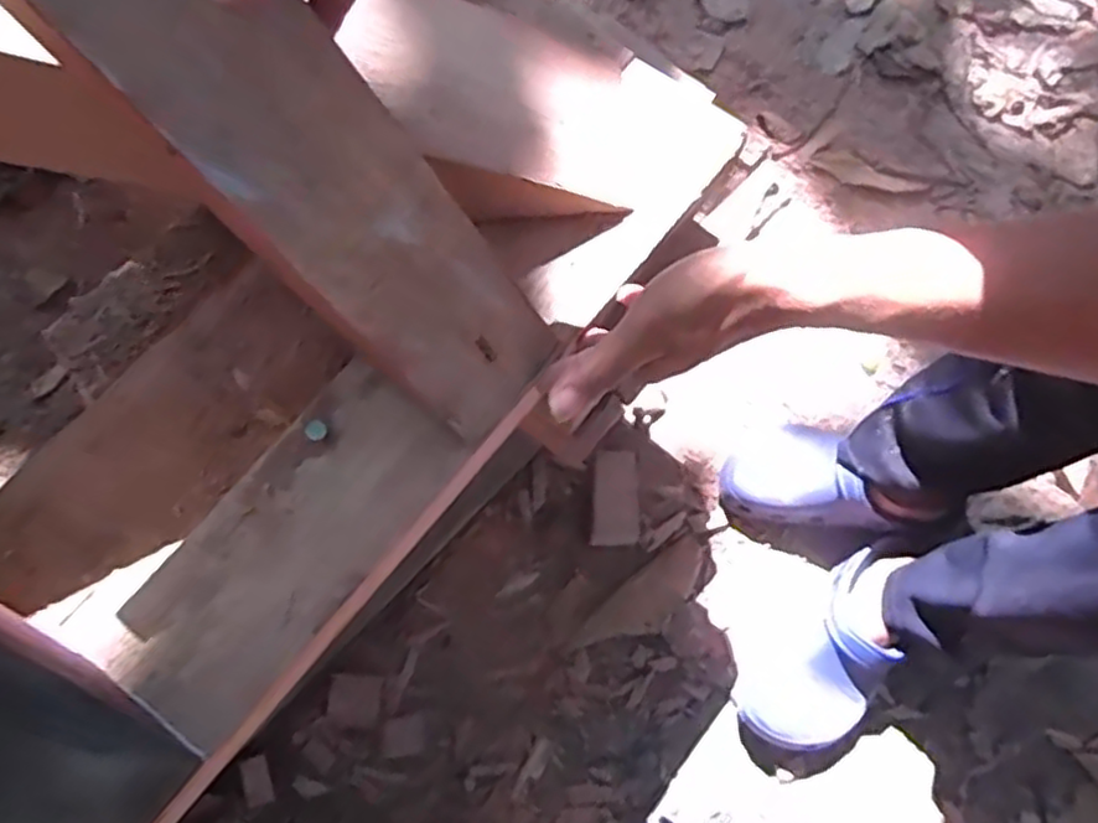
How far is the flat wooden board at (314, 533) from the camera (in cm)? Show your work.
Opposite edges: (410, 399), (146, 704)
Actual span ≈ 22.5 cm
Span in the image = √((410 − 146)² + (704 − 399)²) = 403 px
Focal length ≈ 800 px
Distance from the camera = focal length × actual span ÷ span in the image = 800 × 22.5 ÷ 403 = 44.7 cm
